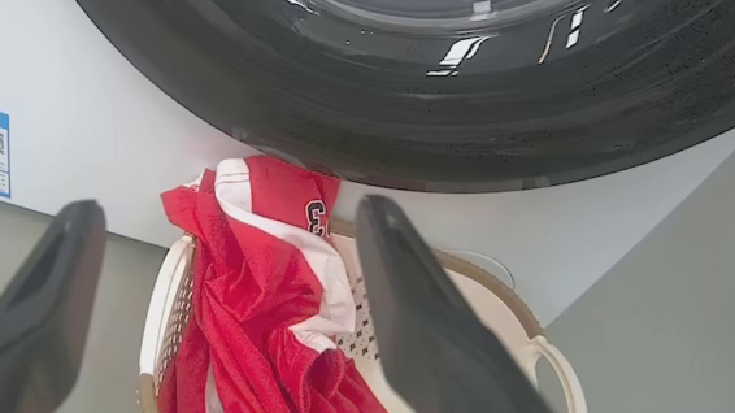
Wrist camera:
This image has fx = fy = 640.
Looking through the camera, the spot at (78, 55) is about 454 millimetres away.
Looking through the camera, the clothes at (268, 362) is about 476 millimetres away.
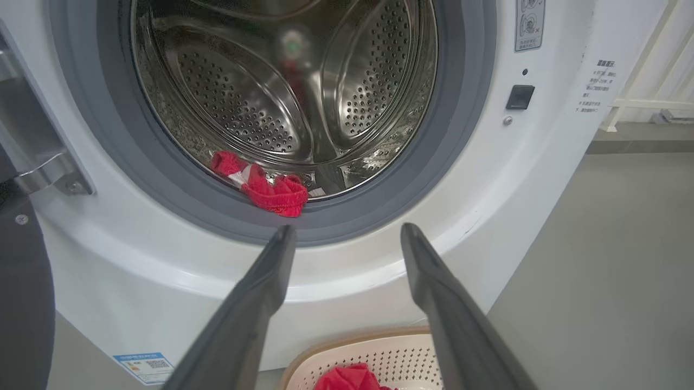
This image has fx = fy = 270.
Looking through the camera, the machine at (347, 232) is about 323 millimetres away.
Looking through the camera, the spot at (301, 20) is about 480 millimetres away.
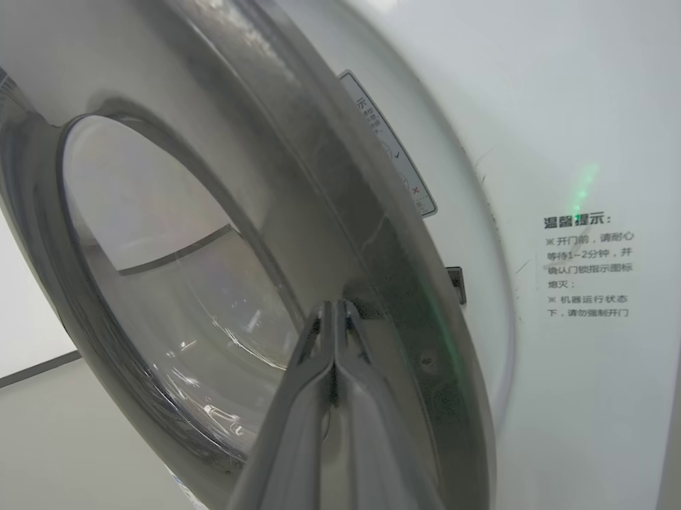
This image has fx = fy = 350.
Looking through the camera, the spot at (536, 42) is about 143 millimetres away.
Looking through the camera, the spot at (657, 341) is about 153 millimetres away.
